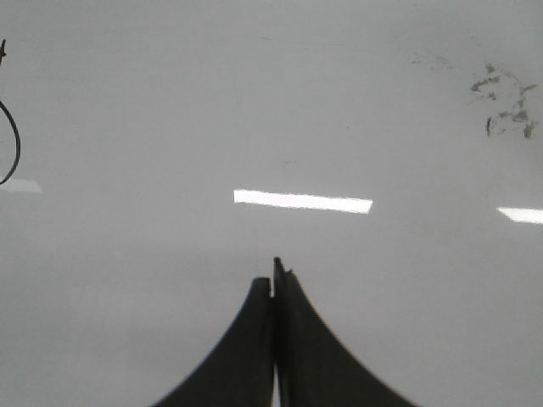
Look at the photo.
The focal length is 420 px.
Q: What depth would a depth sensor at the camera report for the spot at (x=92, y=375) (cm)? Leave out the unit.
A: 32.1
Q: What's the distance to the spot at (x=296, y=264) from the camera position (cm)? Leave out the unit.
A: 32.6
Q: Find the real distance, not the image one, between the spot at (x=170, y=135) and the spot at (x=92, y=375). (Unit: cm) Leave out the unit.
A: 19.3
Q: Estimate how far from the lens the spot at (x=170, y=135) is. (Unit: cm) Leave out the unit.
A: 33.3
